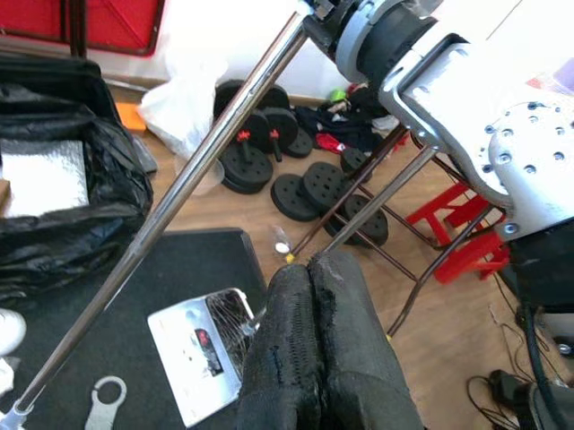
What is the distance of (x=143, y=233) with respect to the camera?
36.4 centimetres

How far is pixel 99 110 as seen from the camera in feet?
2.978

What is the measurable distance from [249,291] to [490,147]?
917 mm

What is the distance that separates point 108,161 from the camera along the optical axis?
0.858m

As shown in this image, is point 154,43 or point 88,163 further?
point 154,43

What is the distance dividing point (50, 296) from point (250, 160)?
723 millimetres

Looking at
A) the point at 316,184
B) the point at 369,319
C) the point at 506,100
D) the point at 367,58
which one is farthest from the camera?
the point at 316,184

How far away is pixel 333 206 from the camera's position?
4.196 feet

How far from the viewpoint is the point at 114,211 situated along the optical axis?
0.797 metres

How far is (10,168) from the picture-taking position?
79.0 centimetres

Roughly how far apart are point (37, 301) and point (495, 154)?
3.040 feet

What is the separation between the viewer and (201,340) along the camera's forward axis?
902 millimetres

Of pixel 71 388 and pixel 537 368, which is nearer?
pixel 537 368

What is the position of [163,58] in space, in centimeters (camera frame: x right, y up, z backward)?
(-45.9, 55.6, -127.1)

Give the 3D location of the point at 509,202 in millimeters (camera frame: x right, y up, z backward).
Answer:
(128, 8, -213)

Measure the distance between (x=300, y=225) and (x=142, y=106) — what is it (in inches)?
26.30

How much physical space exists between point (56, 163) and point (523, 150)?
0.938 metres

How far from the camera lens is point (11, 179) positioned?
0.782 meters

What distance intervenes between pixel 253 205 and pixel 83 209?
59.5 cm

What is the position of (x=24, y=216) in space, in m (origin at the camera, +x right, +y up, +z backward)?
(-0.535, -0.002, -0.713)

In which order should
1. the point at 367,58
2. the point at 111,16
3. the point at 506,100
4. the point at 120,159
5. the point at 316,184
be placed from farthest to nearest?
the point at 316,184, the point at 111,16, the point at 120,159, the point at 367,58, the point at 506,100

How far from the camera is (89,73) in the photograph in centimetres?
87.2
